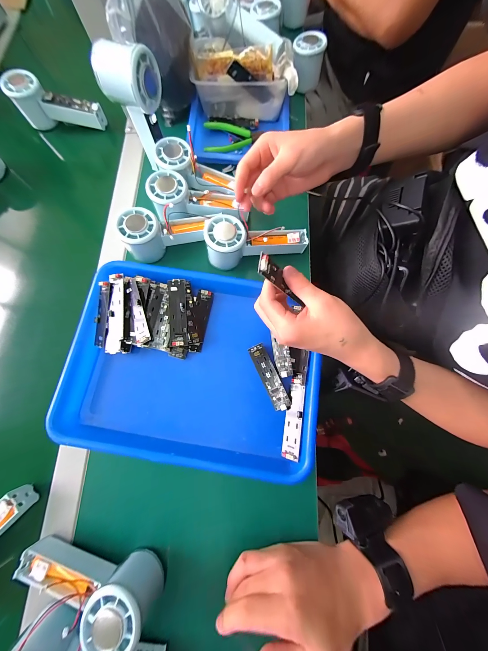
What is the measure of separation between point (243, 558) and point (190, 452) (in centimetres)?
12.1

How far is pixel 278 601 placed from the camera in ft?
0.67

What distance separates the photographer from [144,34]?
29.2cm

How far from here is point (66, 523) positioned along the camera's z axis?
0.28m

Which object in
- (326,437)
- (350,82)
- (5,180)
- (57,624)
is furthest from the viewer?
(326,437)

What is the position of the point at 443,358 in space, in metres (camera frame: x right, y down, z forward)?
(0.248, 0.041, 0.276)

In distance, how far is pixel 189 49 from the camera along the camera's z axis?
340 millimetres

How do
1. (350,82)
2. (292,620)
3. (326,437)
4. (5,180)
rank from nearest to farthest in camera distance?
(292,620) → (5,180) → (350,82) → (326,437)

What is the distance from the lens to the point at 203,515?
0.954 feet

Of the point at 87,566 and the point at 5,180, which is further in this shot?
the point at 5,180

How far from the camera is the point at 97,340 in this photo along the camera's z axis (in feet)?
1.02

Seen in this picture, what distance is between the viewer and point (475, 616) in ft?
0.76

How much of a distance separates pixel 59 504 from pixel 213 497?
0.653 ft

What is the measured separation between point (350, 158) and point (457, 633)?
53.8 centimetres

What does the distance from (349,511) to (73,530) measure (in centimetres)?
33.5

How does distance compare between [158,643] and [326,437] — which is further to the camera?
[326,437]

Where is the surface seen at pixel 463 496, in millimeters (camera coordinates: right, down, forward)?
(246, 191, 249)

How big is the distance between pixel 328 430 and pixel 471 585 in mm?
701

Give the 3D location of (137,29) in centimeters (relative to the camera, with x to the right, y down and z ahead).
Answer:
(-13.5, -37.6, 28.2)

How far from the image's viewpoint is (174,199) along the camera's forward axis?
31.9cm

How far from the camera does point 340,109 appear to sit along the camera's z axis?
0.58 meters

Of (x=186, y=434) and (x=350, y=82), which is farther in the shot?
(x=350, y=82)

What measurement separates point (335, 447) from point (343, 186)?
2.756 ft
